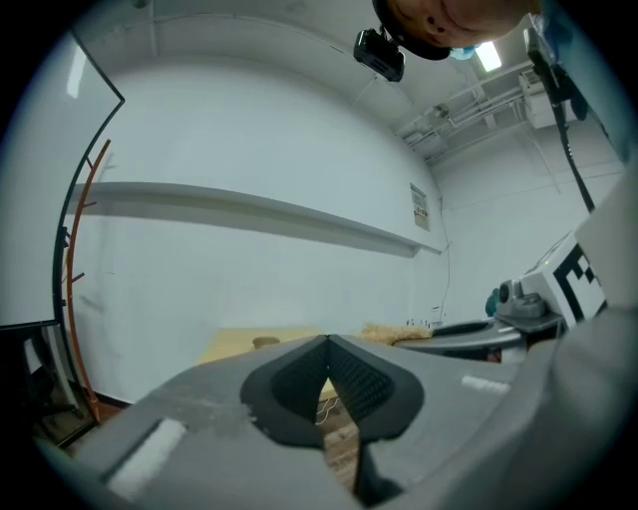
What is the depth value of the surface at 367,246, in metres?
That's 1.235 metres.

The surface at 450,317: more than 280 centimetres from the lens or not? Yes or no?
No.

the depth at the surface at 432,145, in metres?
Approximately 1.497 metres.

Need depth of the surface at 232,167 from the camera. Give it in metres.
0.656 metres from the camera.

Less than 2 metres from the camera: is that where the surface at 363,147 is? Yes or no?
Yes.

